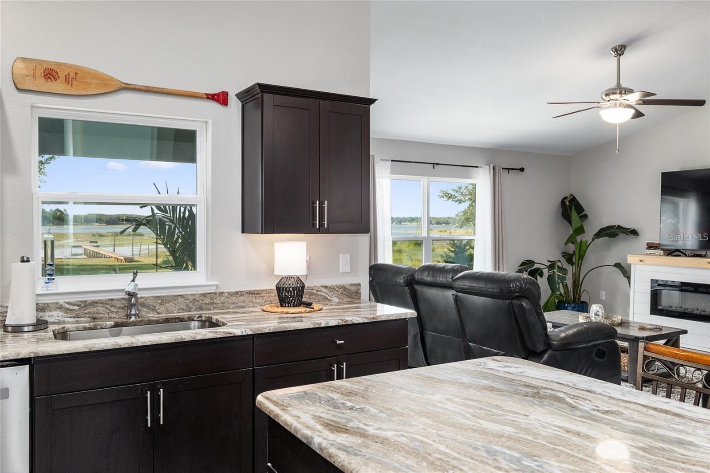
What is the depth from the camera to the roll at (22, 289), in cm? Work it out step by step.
Edges: (21, 261), (20, 325)
Physical size across the view ≈ 29.8 cm
Size in the image = √((21 - 20)² + (325 - 261)²) = 64 px
Focal length ≈ 550 px
Depth = focal length · physical size / size in the image = 550 · 29.8 / 64 = 256.1 cm
